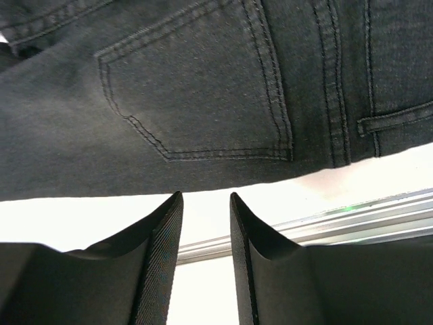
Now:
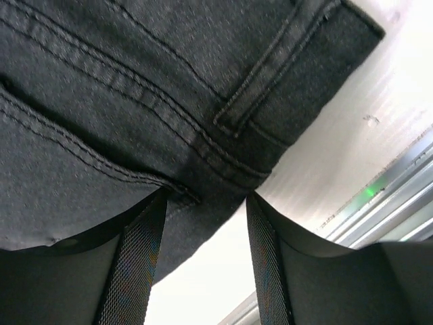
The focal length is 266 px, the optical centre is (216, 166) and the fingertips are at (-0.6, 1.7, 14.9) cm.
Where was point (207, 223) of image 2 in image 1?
[282, 175]
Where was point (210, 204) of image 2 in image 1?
[301, 165]
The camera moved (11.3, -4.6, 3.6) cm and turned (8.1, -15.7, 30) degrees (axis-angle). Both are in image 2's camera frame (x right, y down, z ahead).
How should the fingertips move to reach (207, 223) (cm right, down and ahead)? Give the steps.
Same point in image 1: (282, 175)
Lens distortion: small
Corrected for the turn = (282, 175) rotated by (-8.1, 15.7, -30) degrees = (370, 156)
Shift in x = 370 - 207 = 163 px
Pixels from centre = 370 - 216 = 154 px
Depth = (focal length * move right - pixels from centre * move ahead) / shift = (266 * 11.3 - 154 * 3.6) / 163 = (3005.8 - 554.4) / 163 = 2451.4 / 163 = 15.0 cm
Right of the camera = (x - centre x) * depth / focal length = (207 - 216) * 15.0 / 266 = -0.5 cm
Down from the camera = (y - centre y) * depth / focal length = (223 - 166) * 15.0 / 266 = 3.2 cm
Offset = (right, down, depth) - fingertips = (-0.5, 3.2, 15.0) - (-0.6, 1.7, 14.9) = (0.1, 1.5, 0.1) cm
Between the fingers? maybe
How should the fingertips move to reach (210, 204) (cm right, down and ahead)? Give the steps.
Same point in image 1: (301, 165)
Lens distortion: small
Corrected for the turn = (301, 165) rotated by (-8.1, 15.7, -30) degrees = (384, 135)
Shift in x = 384 - 210 = 174 px
Pixels from centre = 384 - 216 = 168 px
Depth = (focal length * move right - pixels from centre * move ahead) / shift = (266 * 11.3 - 168 * 3.6) / 174 = (3005.8 - 604.8) / 174 = 2401 / 174 = 13.8 cm
Right of the camera = (x - centre x) * depth / focal length = (210 - 216) * 13.8 / 266 = -0.3 cm
Down from the camera = (y - centre y) * depth / focal length = (204 - 166) * 13.8 / 266 = 2.0 cm
Offset = (right, down, depth) - fingertips = (-0.3, 2.0, 13.8) - (-0.6, 1.7, 14.9) = (0.3, 0.3, -1.1) cm
Between the fingers? yes
